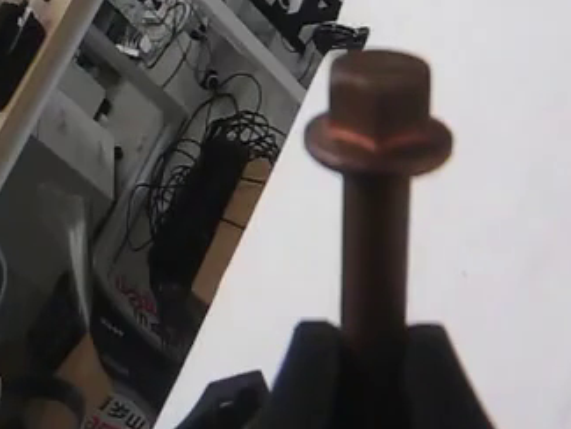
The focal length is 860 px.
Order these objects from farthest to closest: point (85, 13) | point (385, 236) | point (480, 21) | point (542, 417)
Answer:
point (85, 13) → point (480, 21) → point (542, 417) → point (385, 236)

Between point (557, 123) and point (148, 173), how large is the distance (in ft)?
4.16

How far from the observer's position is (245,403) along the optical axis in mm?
191

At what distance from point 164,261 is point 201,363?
30.38 inches

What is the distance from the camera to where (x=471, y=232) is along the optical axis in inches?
19.11

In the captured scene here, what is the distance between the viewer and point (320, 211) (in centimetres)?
60.5

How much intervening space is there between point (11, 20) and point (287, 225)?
2.377ft

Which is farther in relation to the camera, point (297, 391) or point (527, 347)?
point (527, 347)

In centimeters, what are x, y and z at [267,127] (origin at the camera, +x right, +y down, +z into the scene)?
(-3.0, -14.6, 147.0)

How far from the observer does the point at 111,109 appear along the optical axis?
1714mm

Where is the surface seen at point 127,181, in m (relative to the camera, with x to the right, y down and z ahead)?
(-0.289, -0.062, 1.662)

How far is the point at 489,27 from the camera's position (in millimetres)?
553

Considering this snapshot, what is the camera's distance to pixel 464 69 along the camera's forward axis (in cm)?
55.3

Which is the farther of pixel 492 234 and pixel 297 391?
pixel 492 234

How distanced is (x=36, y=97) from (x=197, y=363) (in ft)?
2.18

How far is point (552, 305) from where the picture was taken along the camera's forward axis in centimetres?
42.1

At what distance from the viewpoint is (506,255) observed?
0.46 meters

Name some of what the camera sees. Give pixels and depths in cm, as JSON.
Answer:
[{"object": "copper-coloured bolt", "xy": [375, 217], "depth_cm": 9.9}]
